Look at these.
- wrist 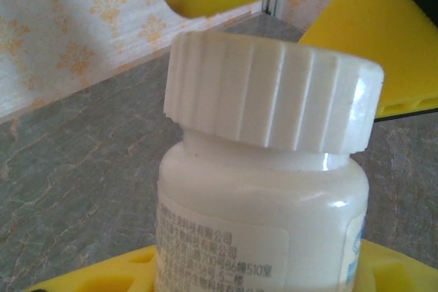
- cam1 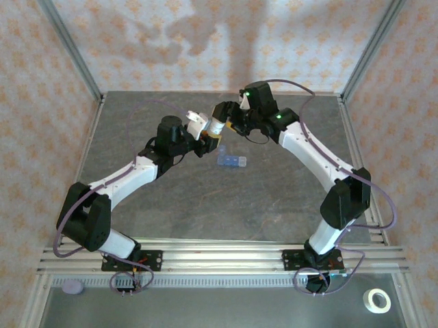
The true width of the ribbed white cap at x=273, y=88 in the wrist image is 18 mm.
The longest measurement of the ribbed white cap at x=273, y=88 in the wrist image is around 44 mm.
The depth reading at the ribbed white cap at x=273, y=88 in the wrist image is 52 mm.
